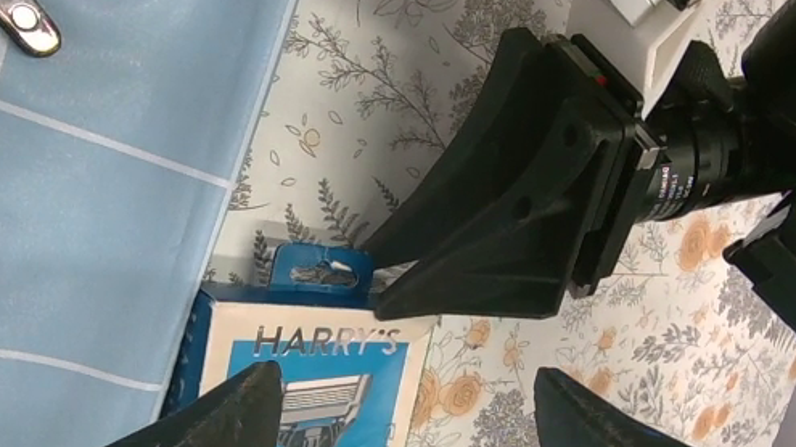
The blue tiled cloth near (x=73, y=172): nearer than 70 mm to the end effector's fingertips?
[A] No
[B] Yes
[A] No

